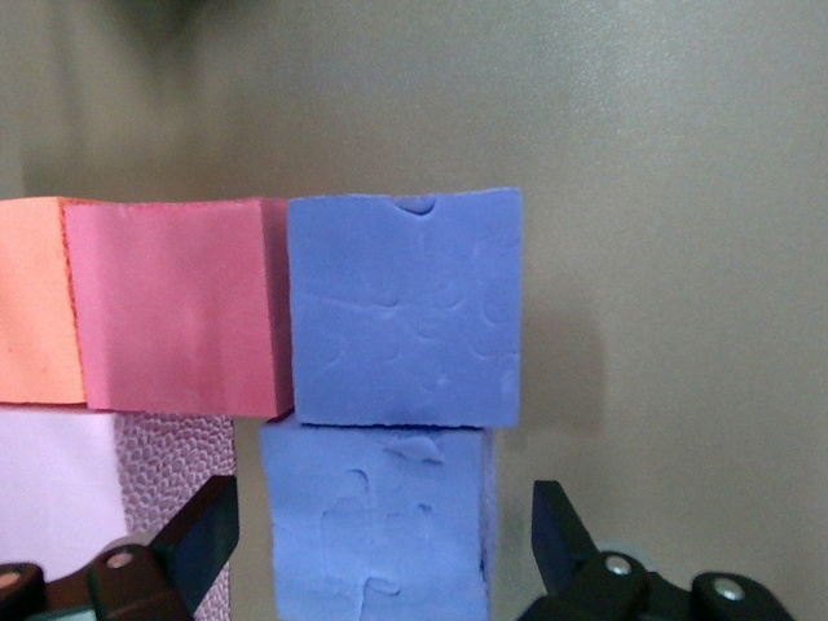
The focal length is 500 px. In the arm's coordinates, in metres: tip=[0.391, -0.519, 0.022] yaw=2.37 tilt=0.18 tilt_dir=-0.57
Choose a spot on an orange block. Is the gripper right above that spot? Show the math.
Orange block: at (39, 337)
Where the gripper would land: (386, 505)
Offset right in the picture ≈ -0.095 m
Offset up in the picture ≈ 0.060 m
Picture right, in the arm's axes = (cos(yaw), sin(yaw)) = (cos(2.37), sin(2.37)) = (-0.717, 0.697)
Picture up, in the arm's axes = (-sin(yaw), cos(yaw)) = (-0.697, -0.717)
Move = offset right * picture right + offset up * picture up = -0.095 * (-0.717, 0.697) + 0.060 * (-0.697, -0.717) = (0.026, -0.109) m
Target = tip + move = (0.391, -0.519) + (0.026, -0.109) = (0.417, -0.628) m
Length of the move = sqrt(0.026^2 + (-0.109)^2) = 0.112 m
Lined up (within 0.02 m)? 0.112 >= 0.02, so no
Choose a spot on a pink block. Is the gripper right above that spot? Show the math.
Pink block: at (179, 283)
Where the gripper would land: (386, 505)
Offset right in the picture ≈ -0.048 m
Offset up in the picture ≈ 0.075 m
Picture right, in the arm's axes = (cos(yaw), sin(yaw)) = (cos(2.37), sin(2.37)) = (-0.717, 0.697)
Picture up, in the arm's axes = (-sin(yaw), cos(yaw)) = (-0.697, -0.717)
Move = offset right * picture right + offset up * picture up = -0.048 * (-0.717, 0.697) + 0.075 * (-0.697, -0.717) = (-0.018, -0.087) m
Target = tip + move = (0.391, -0.519) + (-0.018, -0.087) = (0.373, -0.606) m
Length of the move = sqrt((-0.018)^2 + (-0.087)^2) = 0.089 m
Lined up (within 0.02 m)? 0.089 >= 0.02, so no
